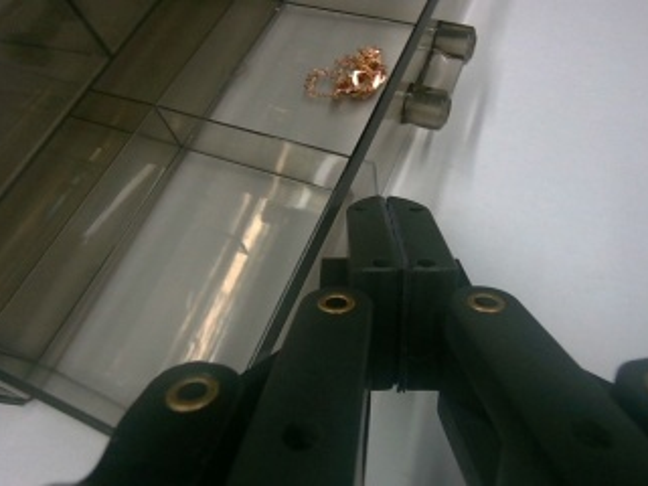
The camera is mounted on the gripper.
How far does point (x=282, y=171) lie from the point of view of this shot? (Unit: inches) Just the number.
Answer: 5.3
Is it point (x=235, y=51) or point (x=537, y=211) that's farther from the camera?
Answer: point (x=235, y=51)
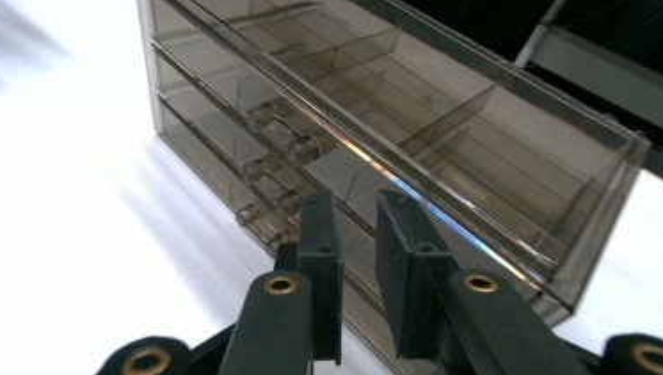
How far does the drawer fronts at pixel (x=285, y=134) lie from the point of view of this shot? (Unit: inches) Just the number.
Answer: 6.3
Is it point (x=87, y=237) or point (x=313, y=109) that's farther from the camera?
Answer: point (x=87, y=237)
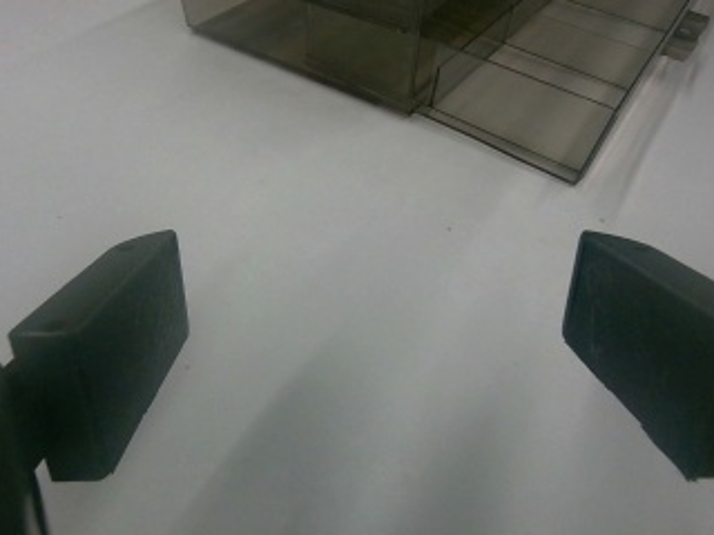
How far does point (x=351, y=275) lie from the point of view of this shot? (Unit: inches) Just the number.
Answer: 5.9
Is it point (x=217, y=150) or point (x=148, y=397) that's farther from the camera?
Answer: point (x=217, y=150)
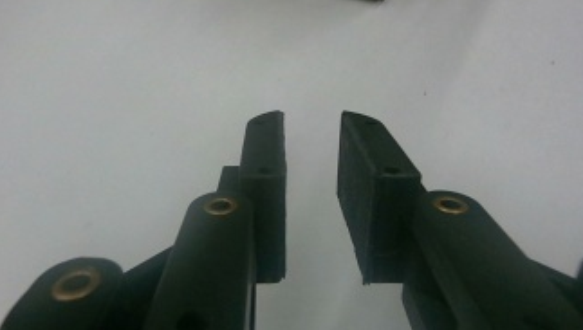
How far does point (x=484, y=213) lie from the point of view of this shot? (Unit: inches) Just the number.
Answer: 2.9
Is it point (x=473, y=226) or point (x=466, y=125) that's farther from the camera?
Answer: point (x=466, y=125)
